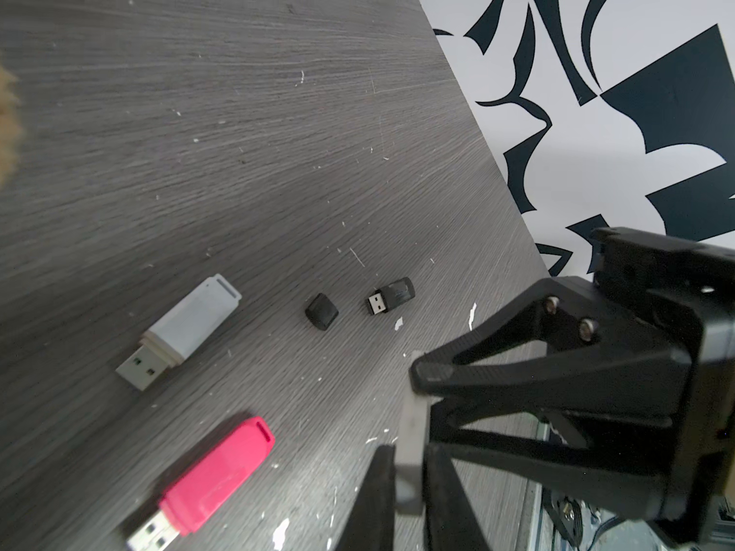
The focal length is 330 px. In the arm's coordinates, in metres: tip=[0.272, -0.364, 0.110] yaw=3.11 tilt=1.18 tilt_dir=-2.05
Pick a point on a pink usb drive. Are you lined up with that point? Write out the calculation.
Pink usb drive: pixel (217, 479)
Where the gripper would land if it went straight down: (255, 470)
Offset right in the image ≈ -0.020 m
Offset up in the image ≈ -0.004 m
Image right, in the arm's axes = (cos(yaw), sin(yaw)) = (cos(3.11), sin(3.11)) = (-1.000, 0.032)
Image up, in the arm's axes = (-sin(yaw), cos(yaw)) = (-0.032, -1.000)
Move = offset right × image right + offset up × image up = -0.020 × (-1.000, 0.032) + (-0.004) × (-0.032, -1.000) = (0.020, 0.003) m
Goal = tip + move = (0.272, -0.364) + (0.020, 0.003) = (0.292, -0.361) m
Length of the move = √(0.020² + 0.003²) = 0.02022 m
Lined up (within 0.02 m)? 0.02022 ≥ 0.02, so no
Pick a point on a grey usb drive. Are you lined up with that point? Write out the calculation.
Grey usb drive: pixel (416, 409)
Where the gripper would land if it went straight down: (255, 470)
Offset right in the image ≈ 0.003 m
Offset up in the image ≈ 0.014 m
Image right, in the arm's axes = (cos(yaw), sin(yaw)) = (cos(3.11), sin(3.11)) = (-1.000, 0.032)
Image up, in the arm's axes = (-sin(yaw), cos(yaw)) = (-0.032, -1.000)
Move = offset right × image right + offset up × image up = 0.003 × (-1.000, 0.032) + 0.014 × (-0.032, -1.000) = (-0.003, -0.014) m
Goal = tip + move = (0.272, -0.364) + (-0.003, -0.014) = (0.269, -0.378) m
Length of the move = √((-0.003)² + (-0.014)²) = 0.014 m
Lined up (within 0.02 m)? 0.014 < 0.02, so yes
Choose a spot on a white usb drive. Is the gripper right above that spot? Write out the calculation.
White usb drive: pixel (181, 330)
Where the gripper would land if it went straight down: (255, 470)
Offset right in the image ≈ -0.050 m
Offset up in the image ≈ 0.047 m
Image right, in the arm's axes = (cos(yaw), sin(yaw)) = (cos(3.11), sin(3.11)) = (-1.000, 0.032)
Image up, in the arm's axes = (-sin(yaw), cos(yaw)) = (-0.032, -1.000)
Move = offset right × image right + offset up × image up = -0.050 × (-1.000, 0.032) + 0.047 × (-0.032, -1.000) = (0.048, -0.049) m
Goal = tip + move = (0.272, -0.364) + (0.048, -0.049) = (0.320, -0.413) m
Length of the move = √(0.048² + (-0.049)²) = 0.069 m
Lined up (within 0.02 m)? 0.069 ≥ 0.02, so no
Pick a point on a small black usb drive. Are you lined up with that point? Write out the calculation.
Small black usb drive: pixel (391, 298)
Where the gripper would land if it went straight down: (255, 470)
Offset right in the image ≈ 0.076 m
Offset up in the image ≈ 0.107 m
Image right, in the arm's axes = (cos(yaw), sin(yaw)) = (cos(3.11), sin(3.11)) = (-1.000, 0.032)
Image up, in the arm's axes = (-sin(yaw), cos(yaw)) = (-0.032, -1.000)
Move = offset right × image right + offset up × image up = 0.076 × (-1.000, 0.032) + 0.107 × (-0.032, -1.000) = (-0.079, -0.105) m
Goal = tip + move = (0.272, -0.364) + (-0.079, -0.105) = (0.193, -0.469) m
Length of the move = √((-0.079)² + (-0.105)²) = 0.131 m
Lined up (within 0.02 m)? 0.131 ≥ 0.02, so no
